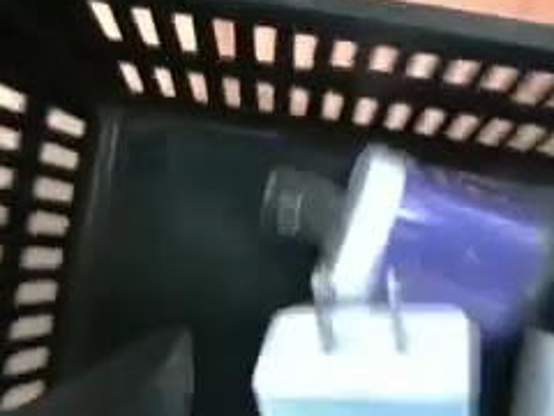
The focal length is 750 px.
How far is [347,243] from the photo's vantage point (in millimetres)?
140

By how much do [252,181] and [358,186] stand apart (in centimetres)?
3.0

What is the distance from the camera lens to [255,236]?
166 millimetres

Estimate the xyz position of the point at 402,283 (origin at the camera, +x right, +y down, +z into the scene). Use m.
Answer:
(0.024, 0.014, 0.140)

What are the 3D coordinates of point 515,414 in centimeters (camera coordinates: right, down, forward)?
(5.0, 4.3, 15.1)

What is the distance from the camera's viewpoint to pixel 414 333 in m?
0.135

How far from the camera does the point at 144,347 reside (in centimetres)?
9.6

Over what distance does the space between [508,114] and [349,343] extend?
0.173ft

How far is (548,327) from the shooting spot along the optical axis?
6.42 inches

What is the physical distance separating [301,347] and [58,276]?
5.6 centimetres

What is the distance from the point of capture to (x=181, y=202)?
6.56 inches

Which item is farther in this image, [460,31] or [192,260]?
[192,260]

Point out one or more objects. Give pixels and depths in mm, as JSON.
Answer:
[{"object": "black basket", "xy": [12, 266], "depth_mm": 142}]

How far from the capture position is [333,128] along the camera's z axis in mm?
162

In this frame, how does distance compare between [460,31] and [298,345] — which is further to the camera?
[298,345]

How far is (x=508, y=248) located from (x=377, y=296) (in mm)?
27

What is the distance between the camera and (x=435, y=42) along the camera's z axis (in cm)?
11.9

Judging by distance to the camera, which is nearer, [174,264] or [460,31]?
[460,31]
